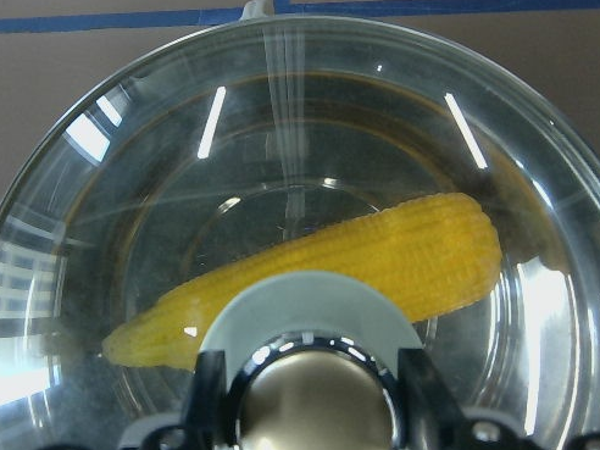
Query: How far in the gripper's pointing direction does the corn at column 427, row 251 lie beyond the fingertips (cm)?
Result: 7.7 cm in the pointing direction.
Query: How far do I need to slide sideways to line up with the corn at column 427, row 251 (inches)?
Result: It's 2.1 in right.
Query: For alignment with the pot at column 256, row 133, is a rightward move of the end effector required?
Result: No
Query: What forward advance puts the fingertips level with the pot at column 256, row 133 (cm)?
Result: Around 9.7 cm forward.
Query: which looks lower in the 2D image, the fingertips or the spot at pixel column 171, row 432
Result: The spot at pixel column 171, row 432 is lower in the 2D image.
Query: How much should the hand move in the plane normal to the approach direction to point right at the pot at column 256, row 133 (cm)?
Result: Move 1.8 cm left and 6.8 cm up.
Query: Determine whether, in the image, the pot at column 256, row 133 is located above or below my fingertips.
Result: In the image, the pot at column 256, row 133 is above the fingertips.
